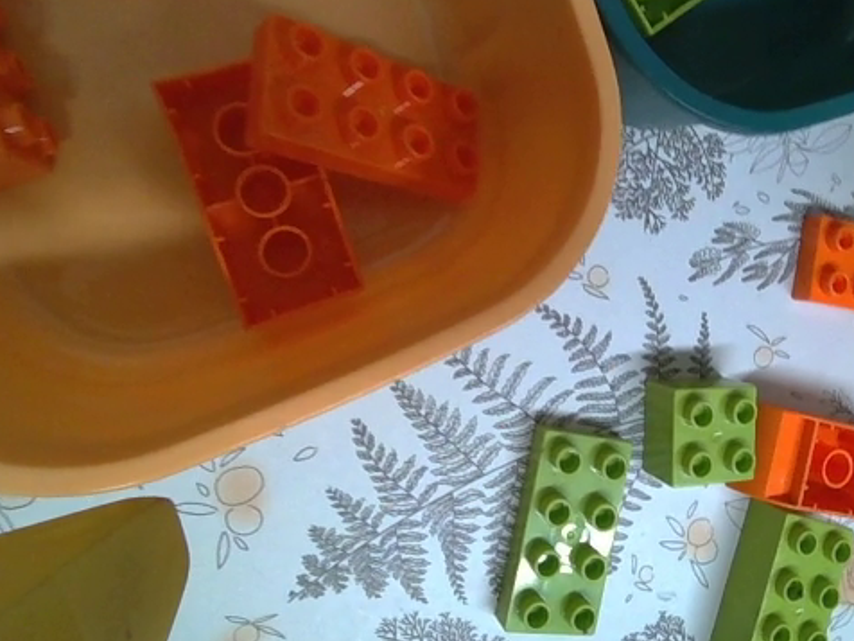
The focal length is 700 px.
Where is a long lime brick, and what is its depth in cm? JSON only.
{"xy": [566, 528], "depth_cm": 22.0}
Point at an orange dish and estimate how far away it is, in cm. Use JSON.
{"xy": [548, 223], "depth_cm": 16.9}
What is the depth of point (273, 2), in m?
0.194
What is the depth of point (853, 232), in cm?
25.2
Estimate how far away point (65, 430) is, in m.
0.141
